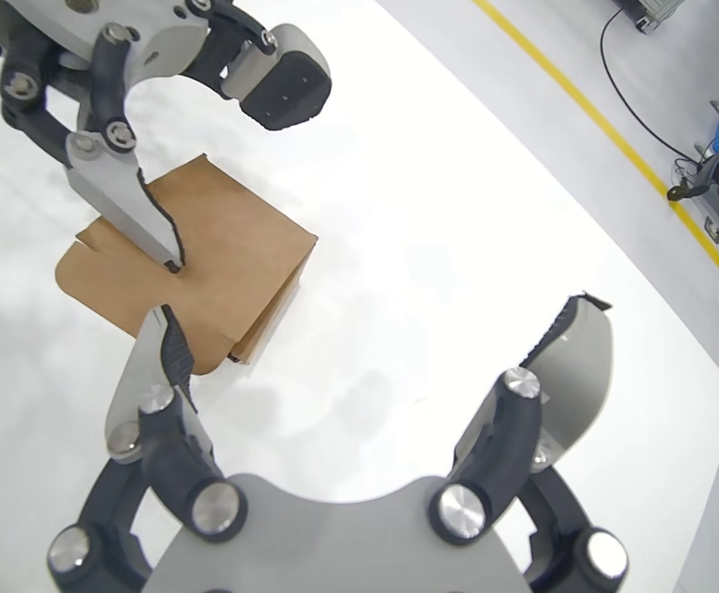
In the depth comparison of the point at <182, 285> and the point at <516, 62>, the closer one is the point at <182, 285>.
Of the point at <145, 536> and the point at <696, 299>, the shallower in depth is the point at <145, 536>.
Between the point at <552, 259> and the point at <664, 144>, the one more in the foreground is the point at <552, 259>.
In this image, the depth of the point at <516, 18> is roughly 1.59 m.
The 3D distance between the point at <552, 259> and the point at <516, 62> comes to 1.64 m.
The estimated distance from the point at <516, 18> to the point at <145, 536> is 2.30 m.
